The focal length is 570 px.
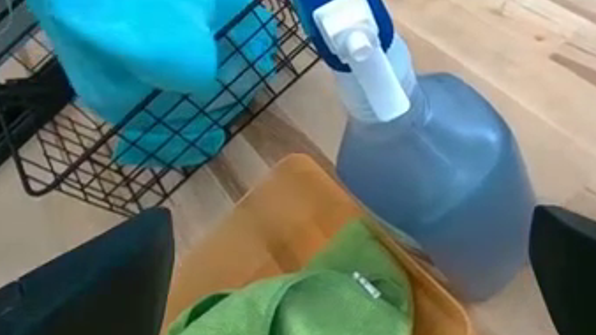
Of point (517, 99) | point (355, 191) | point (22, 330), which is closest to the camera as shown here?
point (22, 330)

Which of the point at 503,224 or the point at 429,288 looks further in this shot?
the point at 429,288

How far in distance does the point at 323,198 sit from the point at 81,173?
1.020ft

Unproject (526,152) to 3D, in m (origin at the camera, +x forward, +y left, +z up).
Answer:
(0.417, -0.167, 0.011)

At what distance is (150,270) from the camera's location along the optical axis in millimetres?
95

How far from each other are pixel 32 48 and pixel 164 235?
80.3cm

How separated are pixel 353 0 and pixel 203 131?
36.5 cm

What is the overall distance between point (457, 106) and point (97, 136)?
1.545 ft

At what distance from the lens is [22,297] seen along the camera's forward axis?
0.236 feet

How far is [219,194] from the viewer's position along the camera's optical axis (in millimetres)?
530

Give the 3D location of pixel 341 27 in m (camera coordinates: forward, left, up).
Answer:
(0.169, -0.013, 0.042)

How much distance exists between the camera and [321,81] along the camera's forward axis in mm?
539

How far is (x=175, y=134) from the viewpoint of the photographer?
502mm

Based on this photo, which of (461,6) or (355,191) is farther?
(461,6)

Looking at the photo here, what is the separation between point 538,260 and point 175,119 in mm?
421

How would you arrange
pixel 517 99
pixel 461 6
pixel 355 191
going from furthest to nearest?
pixel 461 6
pixel 517 99
pixel 355 191

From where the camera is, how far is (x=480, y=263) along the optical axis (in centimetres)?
33.7

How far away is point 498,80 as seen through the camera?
0.455 m

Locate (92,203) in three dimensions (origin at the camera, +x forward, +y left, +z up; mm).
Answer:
(599, 213, -37)

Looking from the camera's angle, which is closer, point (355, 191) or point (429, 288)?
point (355, 191)

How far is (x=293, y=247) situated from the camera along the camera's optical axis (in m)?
0.464

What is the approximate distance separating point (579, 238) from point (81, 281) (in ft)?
0.244

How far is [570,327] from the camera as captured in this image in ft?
0.310
